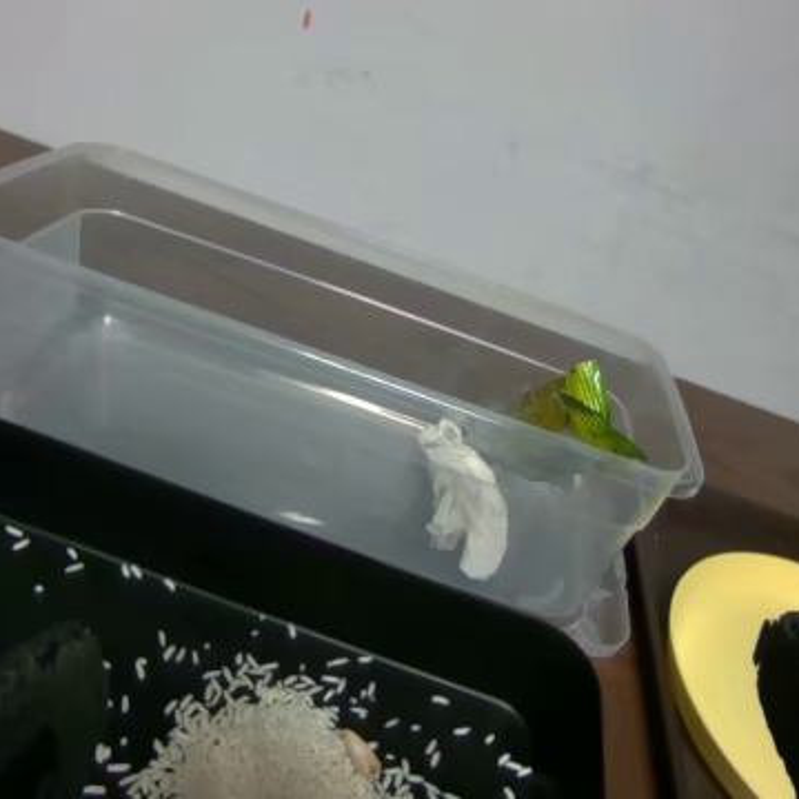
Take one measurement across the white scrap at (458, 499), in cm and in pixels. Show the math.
True size ≈ 2.6 cm
Opposite edges: (435, 502), (499, 495)
Size in pixels = sqrt((499 - 435)^2 + (502 - 495)^2) = 64 px
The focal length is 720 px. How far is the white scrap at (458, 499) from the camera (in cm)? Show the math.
Depth = focal length * true size / size in pixels = 720 * 2.6 / 64 = 29.2 cm
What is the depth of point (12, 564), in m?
0.265
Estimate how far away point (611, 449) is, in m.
0.284
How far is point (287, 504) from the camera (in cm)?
30.8
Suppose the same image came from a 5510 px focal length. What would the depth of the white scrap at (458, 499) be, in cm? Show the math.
Depth = focal length * true size / size in pixels = 5510 * 2.6 / 64 = 223.8 cm
